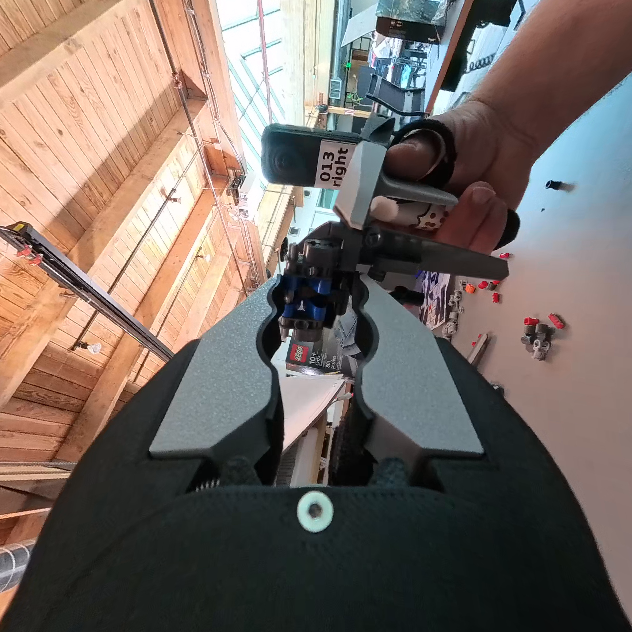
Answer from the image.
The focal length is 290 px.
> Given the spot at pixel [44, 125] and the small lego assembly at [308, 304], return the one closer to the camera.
The small lego assembly at [308, 304]
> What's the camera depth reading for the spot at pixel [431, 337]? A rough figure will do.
Approx. 9 centimeters
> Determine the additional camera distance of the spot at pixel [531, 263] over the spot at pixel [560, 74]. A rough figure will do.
Approx. 8 centimeters
